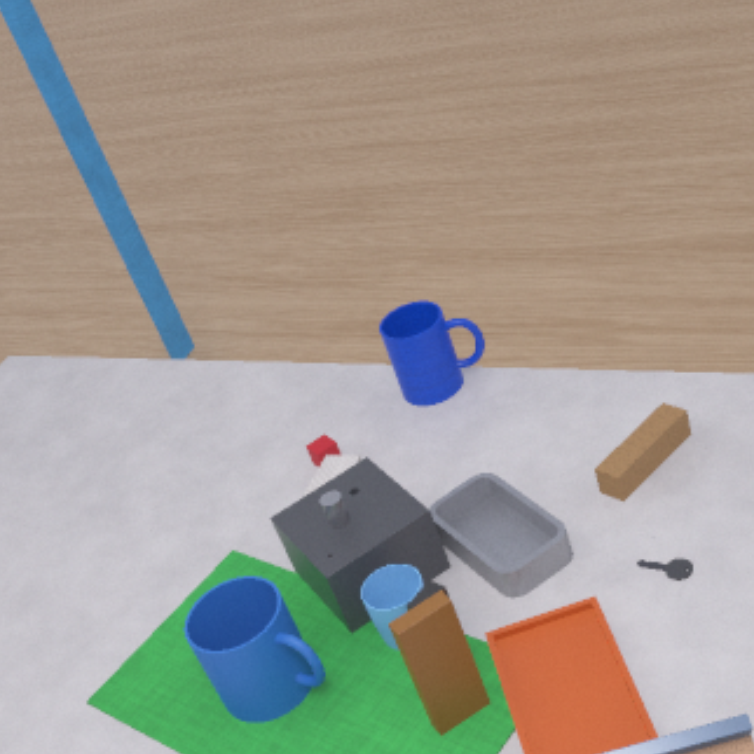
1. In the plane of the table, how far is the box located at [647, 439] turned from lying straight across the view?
44°.
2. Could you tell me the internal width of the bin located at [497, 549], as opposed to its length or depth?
68 millimetres.
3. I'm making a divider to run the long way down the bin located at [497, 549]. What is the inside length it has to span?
128 millimetres.
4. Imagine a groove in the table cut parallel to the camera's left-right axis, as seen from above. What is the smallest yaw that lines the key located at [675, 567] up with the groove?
20°.
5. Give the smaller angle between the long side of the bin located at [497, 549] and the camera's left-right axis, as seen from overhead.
58°.
